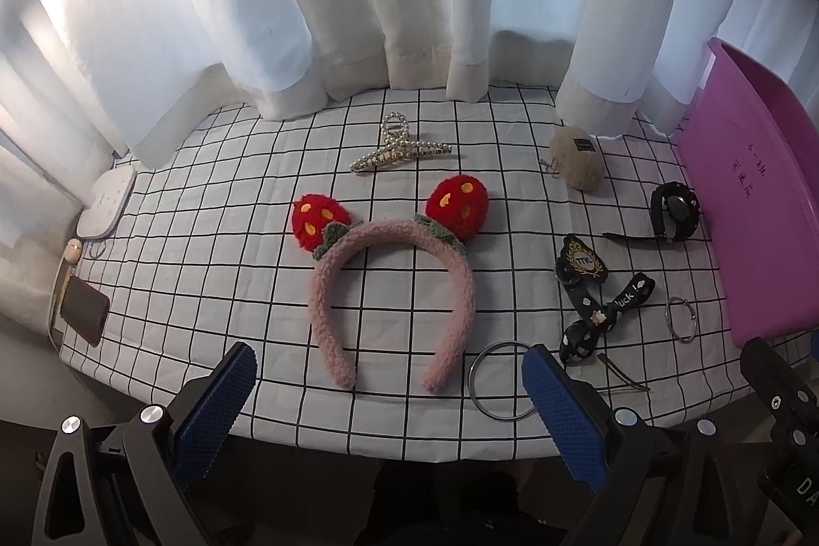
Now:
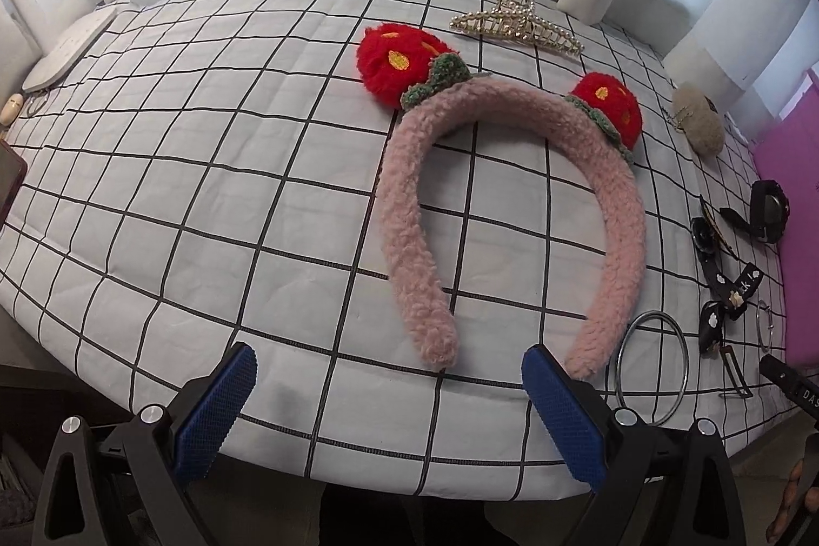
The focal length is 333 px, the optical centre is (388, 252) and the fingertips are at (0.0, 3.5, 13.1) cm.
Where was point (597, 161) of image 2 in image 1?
[440, 254]
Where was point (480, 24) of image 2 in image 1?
[373, 158]
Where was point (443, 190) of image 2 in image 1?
[348, 296]
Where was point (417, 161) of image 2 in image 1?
[322, 291]
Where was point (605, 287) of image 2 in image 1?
[447, 334]
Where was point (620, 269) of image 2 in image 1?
[454, 323]
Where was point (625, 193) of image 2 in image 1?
[458, 272]
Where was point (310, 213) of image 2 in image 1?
[286, 320]
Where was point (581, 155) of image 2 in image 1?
[432, 251]
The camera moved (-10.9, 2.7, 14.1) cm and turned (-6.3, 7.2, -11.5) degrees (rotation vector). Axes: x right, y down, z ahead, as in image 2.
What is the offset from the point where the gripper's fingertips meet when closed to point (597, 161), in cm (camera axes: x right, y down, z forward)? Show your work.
In image 1: (440, 254)
Lens distortion: too large to triangulate
Depth by eye ≈ 15.9 cm
Right of the camera ≈ 12.0 cm
Down from the camera ≈ -5.2 cm
Offset = (right, down, depth) − fingertips = (12.0, -5.2, 15.9) − (0.0, 3.5, 13.1) = (12.0, -8.7, 2.8) cm
If I closed now, would that point be between the fingertips? no
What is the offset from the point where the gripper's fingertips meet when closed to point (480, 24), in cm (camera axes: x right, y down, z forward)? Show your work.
In image 1: (373, 158)
Lens distortion: too large to triangulate
Depth by eye ≈ 20.8 cm
Right of the camera ≈ 7.3 cm
Down from the camera ≈ -17.8 cm
Offset = (right, down, depth) − fingertips = (7.3, -17.8, 20.8) − (0.0, 3.5, 13.1) = (7.3, -21.3, 7.7) cm
If I closed now, would that point be between the fingertips? no
